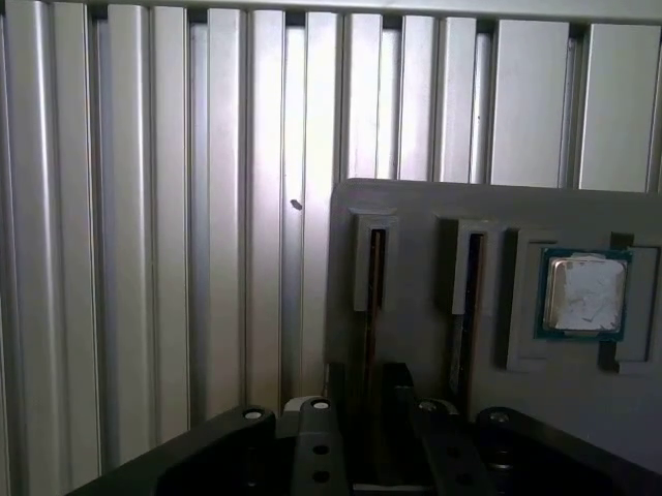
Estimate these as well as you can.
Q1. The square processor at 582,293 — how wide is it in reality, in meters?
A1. 0.035m

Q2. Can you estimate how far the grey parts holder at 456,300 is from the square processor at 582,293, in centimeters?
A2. 5.3cm

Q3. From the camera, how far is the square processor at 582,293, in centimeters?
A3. 16.0cm

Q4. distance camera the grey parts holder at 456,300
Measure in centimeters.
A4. 15.2cm

